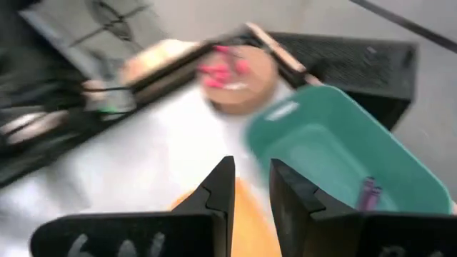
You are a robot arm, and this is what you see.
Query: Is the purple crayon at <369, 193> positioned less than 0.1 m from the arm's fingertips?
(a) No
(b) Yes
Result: a
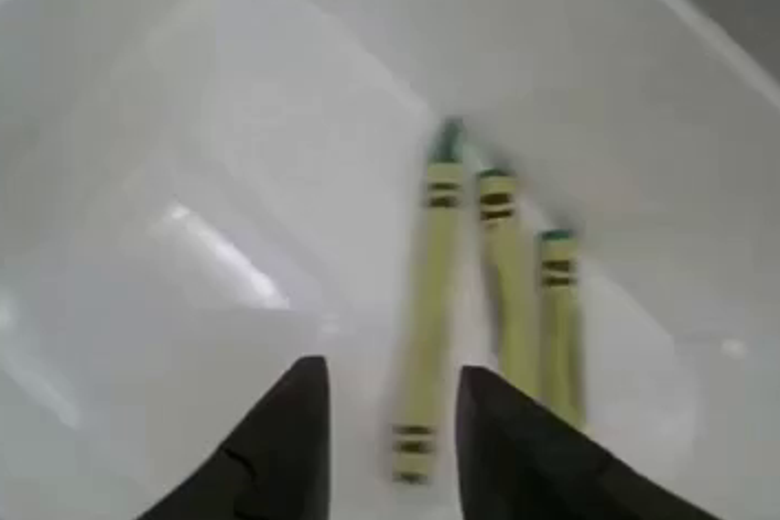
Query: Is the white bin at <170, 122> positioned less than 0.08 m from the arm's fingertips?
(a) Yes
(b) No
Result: b
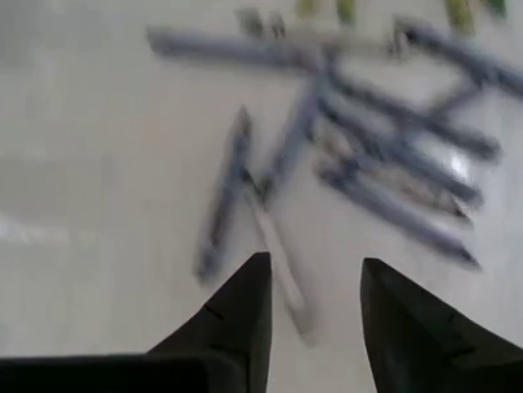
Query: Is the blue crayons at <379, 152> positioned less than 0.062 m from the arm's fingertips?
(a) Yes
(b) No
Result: b
